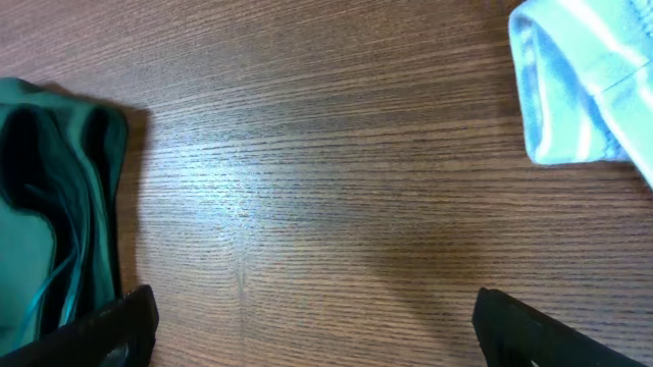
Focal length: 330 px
Since the fabric at (582, 40) won't move, the green cloth at (62, 132) must go to the right in the image to meet it.
The vertical direction in the picture that takes the fabric at (582, 40) to the green cloth at (62, 132) is down.
Pushing the fabric at (582, 40) to the green cloth at (62, 132) moves it, in depth from the camera, farther
